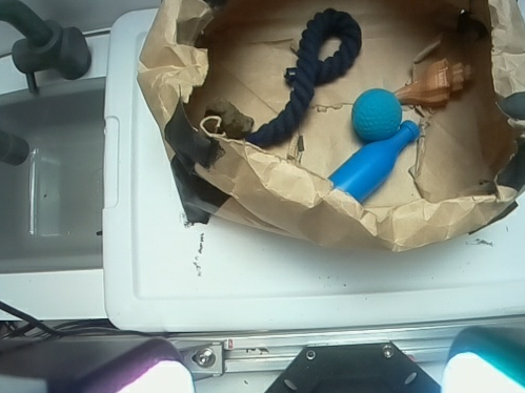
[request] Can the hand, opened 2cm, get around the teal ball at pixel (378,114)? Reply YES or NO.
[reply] NO.
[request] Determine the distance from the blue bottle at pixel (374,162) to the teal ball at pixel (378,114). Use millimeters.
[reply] ~39mm.
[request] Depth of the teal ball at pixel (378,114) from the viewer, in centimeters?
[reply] ~27.5cm.
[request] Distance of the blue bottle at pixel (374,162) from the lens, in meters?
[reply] ~0.278m.
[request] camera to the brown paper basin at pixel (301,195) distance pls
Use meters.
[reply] ~0.185m.
